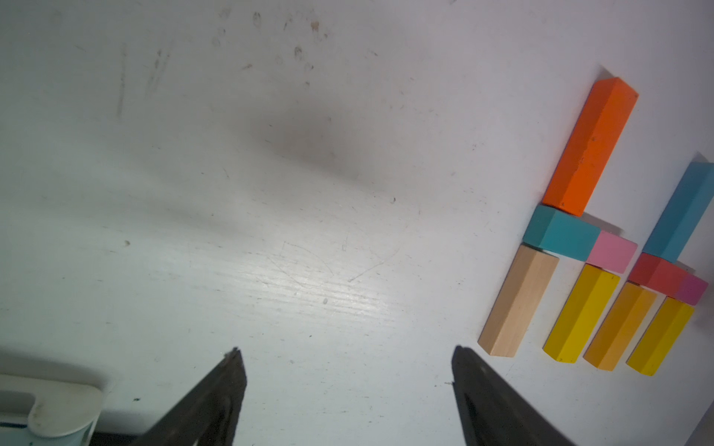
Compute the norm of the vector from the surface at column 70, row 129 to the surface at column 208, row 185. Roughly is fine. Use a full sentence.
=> As the crow flies, the surface at column 70, row 129 to the surface at column 208, row 185 is 0.06m.
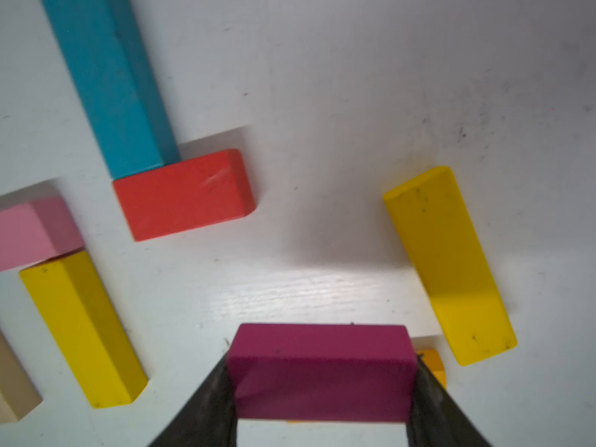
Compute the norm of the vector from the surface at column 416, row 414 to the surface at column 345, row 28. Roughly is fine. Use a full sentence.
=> As the crow flies, the surface at column 416, row 414 to the surface at column 345, row 28 is 0.14m.
